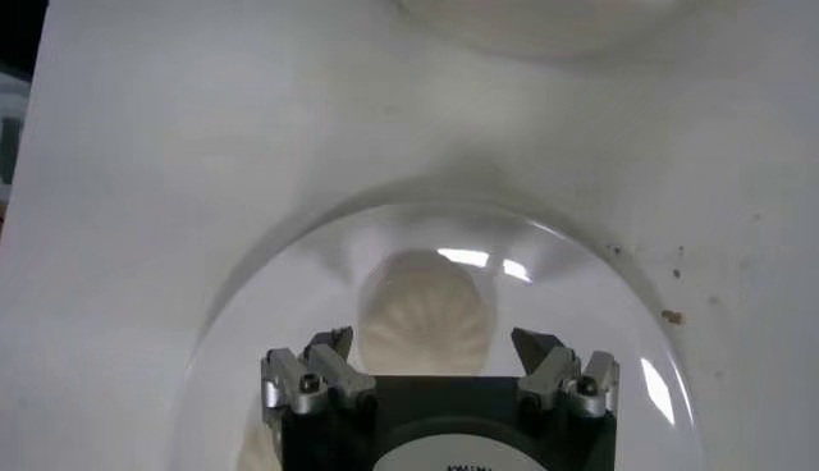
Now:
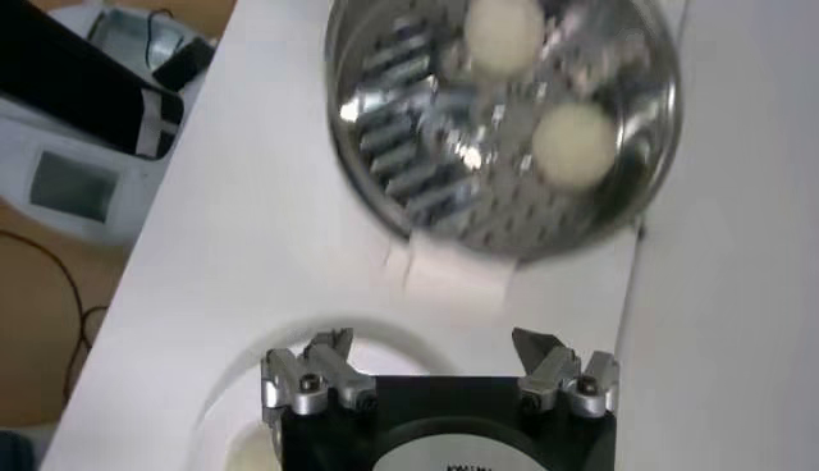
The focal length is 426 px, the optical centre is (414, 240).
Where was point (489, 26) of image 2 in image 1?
out of view
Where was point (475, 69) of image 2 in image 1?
out of view
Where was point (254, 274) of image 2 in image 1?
[237, 129]
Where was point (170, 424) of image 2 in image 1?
[146, 395]
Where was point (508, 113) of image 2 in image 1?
out of view
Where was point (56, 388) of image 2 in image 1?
hidden
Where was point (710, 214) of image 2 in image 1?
out of view
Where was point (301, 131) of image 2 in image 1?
out of view
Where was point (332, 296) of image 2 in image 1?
[374, 143]
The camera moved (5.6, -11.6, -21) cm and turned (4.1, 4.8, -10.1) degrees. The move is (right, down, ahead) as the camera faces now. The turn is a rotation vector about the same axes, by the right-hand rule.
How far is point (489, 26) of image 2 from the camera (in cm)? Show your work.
Same point in image 1: out of view, so can't triangulate
Depth by eye: about 37.4 cm
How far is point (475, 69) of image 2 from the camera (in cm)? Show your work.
Same point in image 1: out of view, so can't triangulate
Depth by eye: about 40.2 cm
